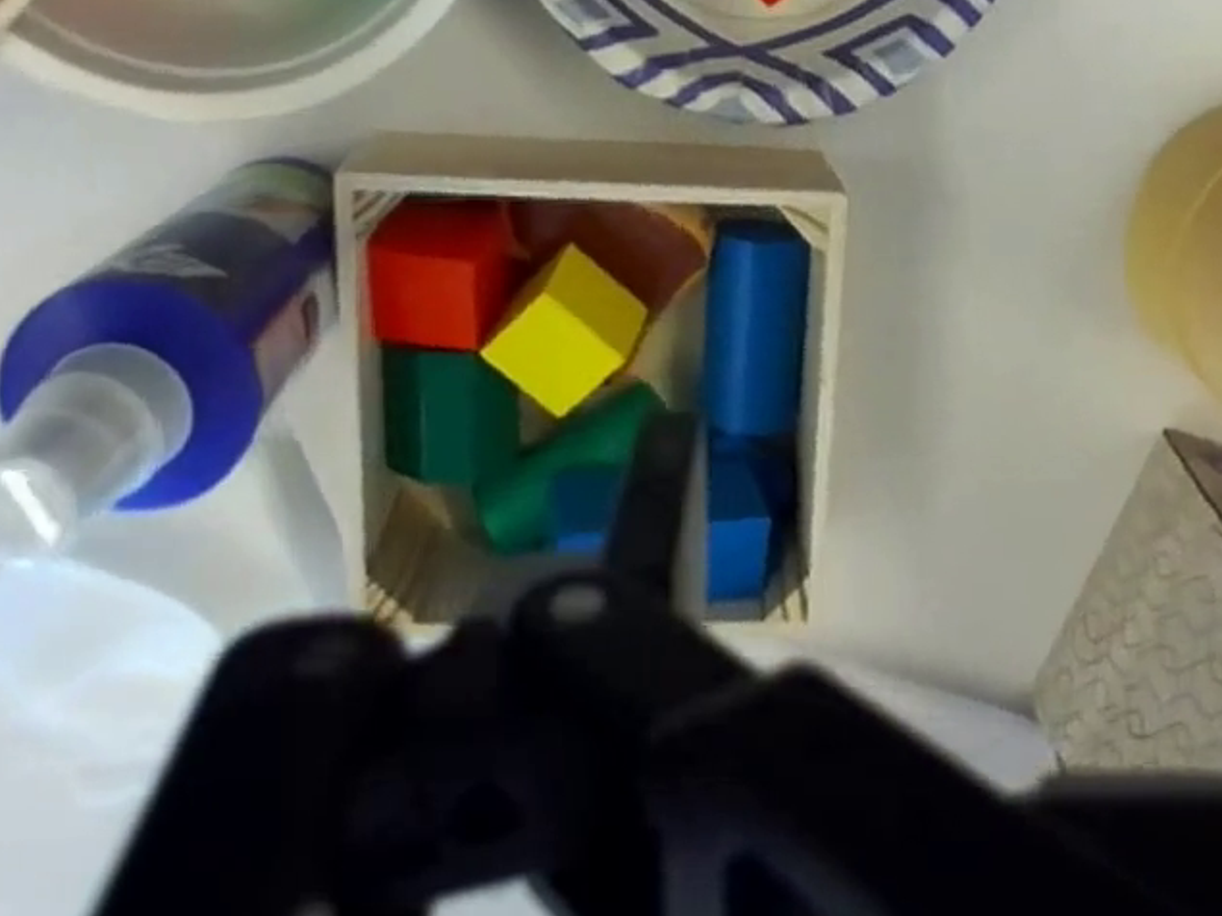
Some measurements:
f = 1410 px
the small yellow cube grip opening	0.034 m
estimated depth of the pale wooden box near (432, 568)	0.410 m
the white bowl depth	0.375 m
